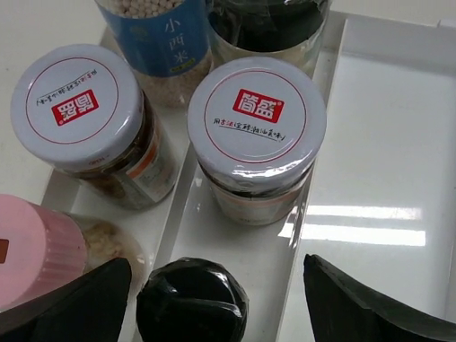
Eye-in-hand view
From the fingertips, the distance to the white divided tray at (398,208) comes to 14.9cm.
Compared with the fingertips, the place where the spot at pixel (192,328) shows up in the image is lower.
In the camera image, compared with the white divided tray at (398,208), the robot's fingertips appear lower.
